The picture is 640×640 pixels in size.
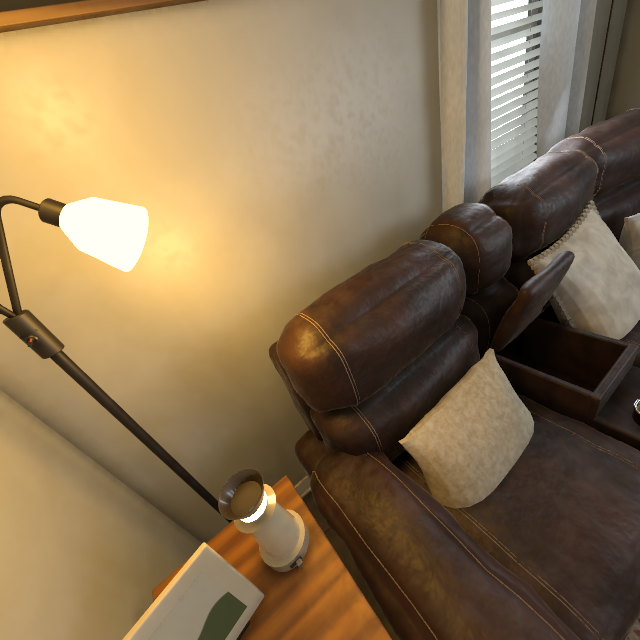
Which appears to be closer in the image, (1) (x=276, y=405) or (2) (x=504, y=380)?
(2) (x=504, y=380)

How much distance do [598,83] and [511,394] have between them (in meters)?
2.140

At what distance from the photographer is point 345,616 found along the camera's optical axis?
21.22 inches

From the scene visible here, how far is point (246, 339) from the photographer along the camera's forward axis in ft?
3.244

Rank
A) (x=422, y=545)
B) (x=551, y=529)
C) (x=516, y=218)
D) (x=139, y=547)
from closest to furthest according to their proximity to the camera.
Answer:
1. (x=422, y=545)
2. (x=551, y=529)
3. (x=139, y=547)
4. (x=516, y=218)

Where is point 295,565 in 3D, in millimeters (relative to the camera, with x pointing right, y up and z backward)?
(-52, -525, -623)

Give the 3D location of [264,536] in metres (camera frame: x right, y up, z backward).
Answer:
(-0.109, -0.424, -0.570)

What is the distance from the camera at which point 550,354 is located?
117.7cm

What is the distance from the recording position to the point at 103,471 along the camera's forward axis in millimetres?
850

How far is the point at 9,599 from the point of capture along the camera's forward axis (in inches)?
17.15

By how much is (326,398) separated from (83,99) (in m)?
0.851

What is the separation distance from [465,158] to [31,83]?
1370 millimetres

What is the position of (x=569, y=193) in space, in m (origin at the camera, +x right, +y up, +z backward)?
(0.918, 0.465, -1.071)

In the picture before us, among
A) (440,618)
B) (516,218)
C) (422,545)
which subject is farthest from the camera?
(516,218)

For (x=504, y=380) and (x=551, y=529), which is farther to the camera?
(x=504, y=380)

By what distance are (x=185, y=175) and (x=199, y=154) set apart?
65mm

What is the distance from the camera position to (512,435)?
0.834 metres

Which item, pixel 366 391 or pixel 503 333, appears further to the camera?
pixel 503 333

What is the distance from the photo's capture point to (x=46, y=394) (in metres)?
0.728

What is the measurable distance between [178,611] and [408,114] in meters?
1.480

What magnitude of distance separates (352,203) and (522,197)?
0.606 m

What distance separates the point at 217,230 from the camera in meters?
0.830

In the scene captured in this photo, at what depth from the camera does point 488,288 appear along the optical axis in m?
1.086
